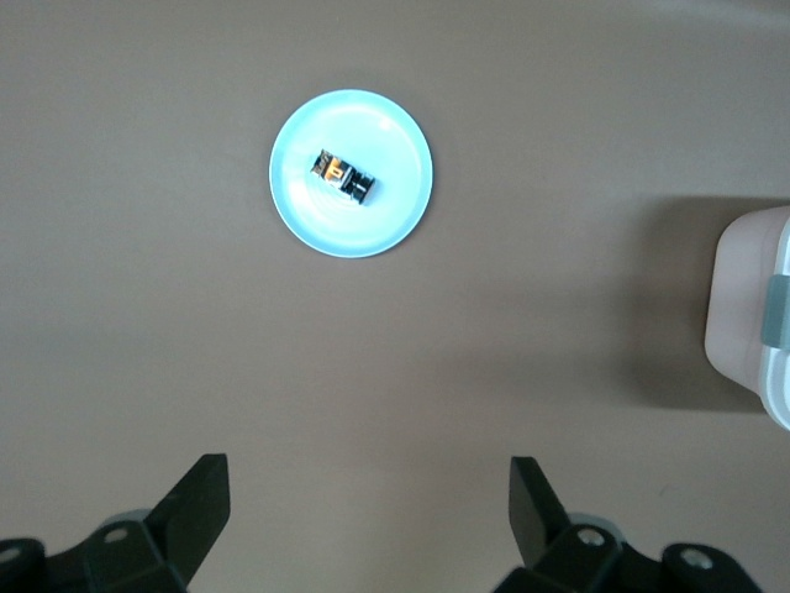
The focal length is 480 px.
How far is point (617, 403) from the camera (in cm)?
58.6
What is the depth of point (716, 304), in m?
0.539
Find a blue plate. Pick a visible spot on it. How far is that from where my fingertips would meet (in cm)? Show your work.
Where the fingertips would meet: pixel (368, 482), depth: about 16.4 cm
Blue plate: pixel (361, 126), depth: about 54.3 cm
Ahead = object depth - fingertip depth = 54.3 - 16.4 = 37.9 cm
Right of the fingertips: about -3.3 cm
Down from the fingertips: about -26.1 cm
Distance = sqrt(ahead^2 + right^2 + down^2) = sqrt(37.9^2 + (-3.3)^2 + (-26.1)^2) = 46.1 cm
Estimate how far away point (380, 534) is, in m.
0.618
